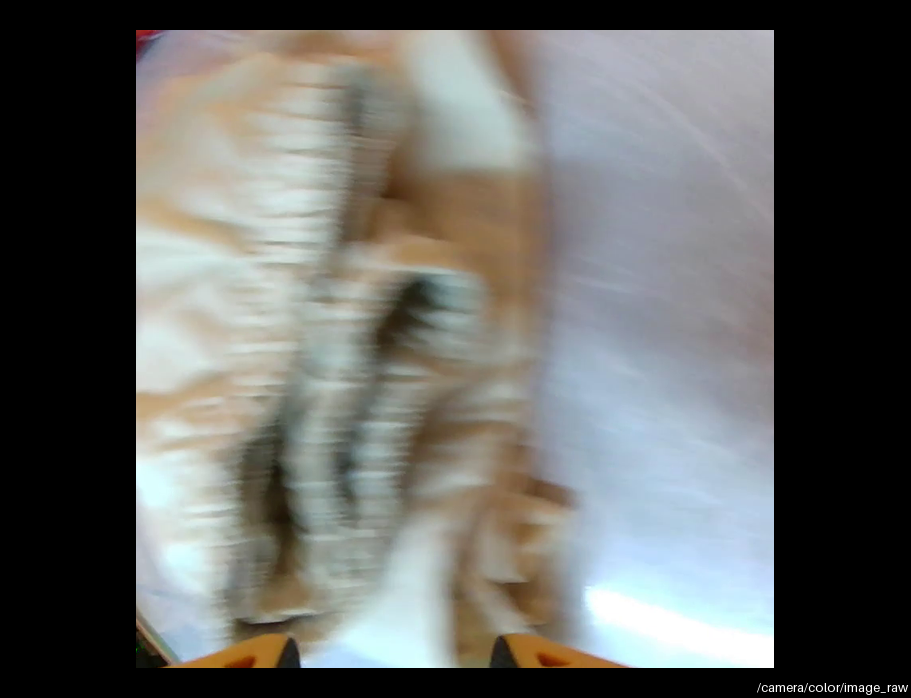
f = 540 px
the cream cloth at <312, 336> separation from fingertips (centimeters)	8.2
